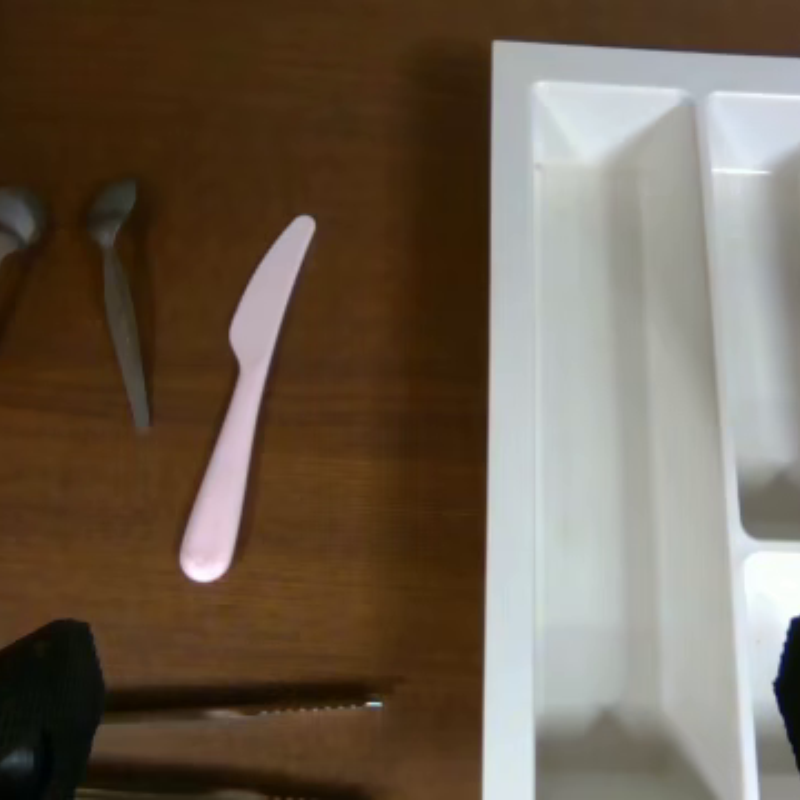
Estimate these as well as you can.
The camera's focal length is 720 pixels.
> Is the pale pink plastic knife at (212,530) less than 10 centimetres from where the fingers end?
No.
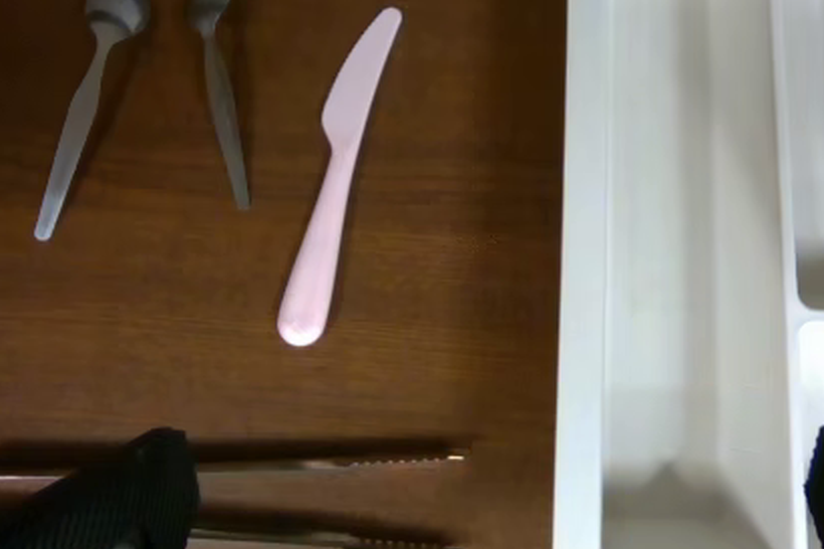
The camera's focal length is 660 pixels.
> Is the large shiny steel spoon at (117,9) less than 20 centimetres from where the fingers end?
No.
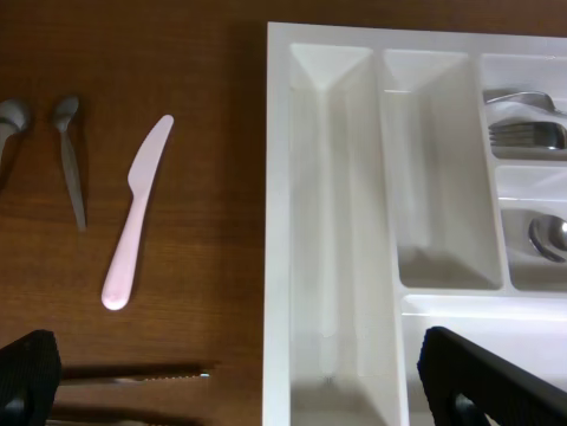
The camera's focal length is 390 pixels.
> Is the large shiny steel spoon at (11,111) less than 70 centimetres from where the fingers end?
Yes.
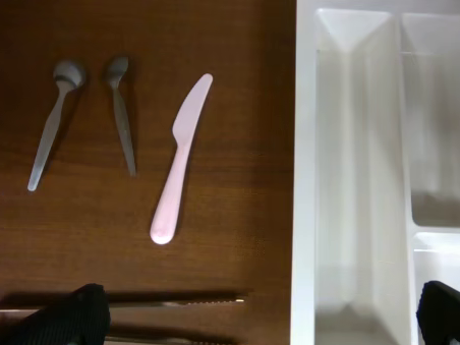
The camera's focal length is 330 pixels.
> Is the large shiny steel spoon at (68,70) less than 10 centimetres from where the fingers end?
No.
